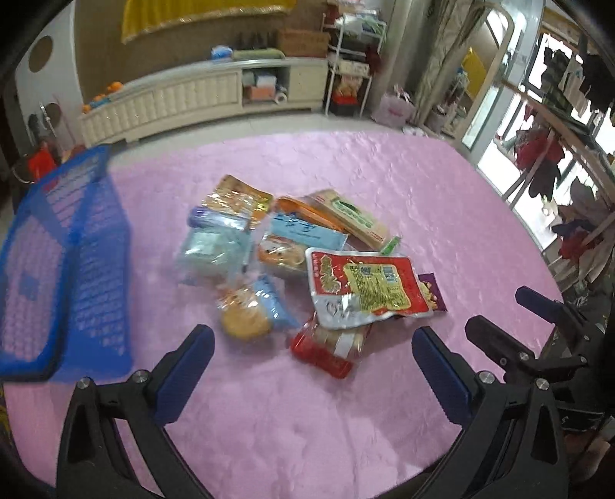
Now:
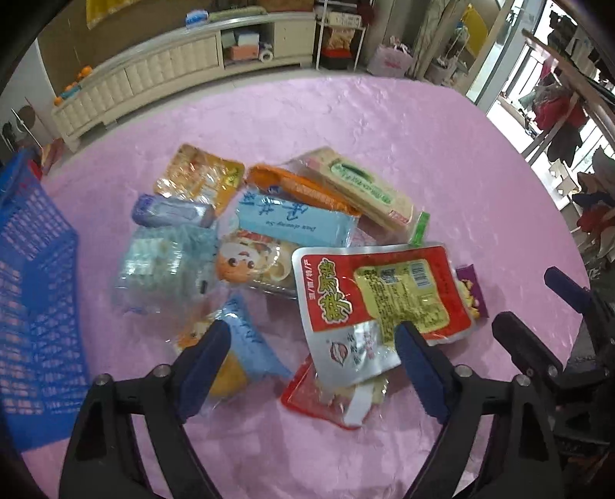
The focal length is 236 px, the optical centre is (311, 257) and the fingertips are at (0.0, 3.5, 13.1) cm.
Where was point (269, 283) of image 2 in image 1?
[290, 266]
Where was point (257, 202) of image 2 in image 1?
[284, 219]
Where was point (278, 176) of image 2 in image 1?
[297, 205]
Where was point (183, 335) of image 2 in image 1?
[227, 297]
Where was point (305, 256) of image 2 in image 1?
[313, 252]
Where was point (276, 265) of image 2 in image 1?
[295, 255]
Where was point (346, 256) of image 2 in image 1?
[339, 256]
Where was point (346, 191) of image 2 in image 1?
[341, 218]
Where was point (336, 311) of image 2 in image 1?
[331, 286]
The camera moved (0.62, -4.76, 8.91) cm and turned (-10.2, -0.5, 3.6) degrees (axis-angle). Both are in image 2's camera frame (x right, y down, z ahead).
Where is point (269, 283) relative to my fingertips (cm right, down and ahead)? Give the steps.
In image 1: (290, 266)
Lens distortion: small
Corrected for the turn = (290, 266) rotated by (10.2, 0.5, -3.6) degrees = (291, 225)
Parallax in y = 225 - 283 = -58 px
Pixels from centre = 225 - 257 = -32 px
Depth = (focal length · move down - pixels from centre · move ahead) / parallax = (236 · (-4.76) - (-32) · 8.91) / (-58) = (-1123.36 - (-285.12)) / (-58) = -838.24 / (-58) = 14.5 cm
Right of the camera = (x - centre x) · depth / focal length = (269 - 311) · 14.5 / 236 = -2.6 cm
Down from the camera = (y - centre y) · depth / focal length = (283 - 257) · 14.5 / 236 = 1.6 cm
From the fingertips = (right, down, depth) - fingertips = (-2.6, 1.6, 14.5) - (0.0, 3.5, 13.1) = (-2.6, -1.9, 1.4) cm
Between the fingers? no
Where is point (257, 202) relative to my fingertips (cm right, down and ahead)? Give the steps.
In image 1: (284, 219)
Lens distortion: small
Corrected for the turn = (284, 219) rotated by (10.2, 0.5, -3.6) degrees = (281, 176)
Parallax in y = 176 - 202 = -26 px
Pixels from centre = 176 - 257 = -81 px
Depth = (focal length · move down - pixels from centre · move ahead) / parallax = (236 · (-4.76) - (-81) · 8.91) / (-26) = (-1123.36 - (-721.71)) / (-26) = -401.65 / (-26) = 15.4 cm
Right of the camera ≈ -3.6 cm
Down from the camera ≈ -3.7 cm
From the fingertips = (right, down, depth) - fingertips = (-3.6, -3.7, 15.4) - (0.0, 3.5, 13.1) = (-3.6, -7.2, 2.3) cm
Between the fingers? no
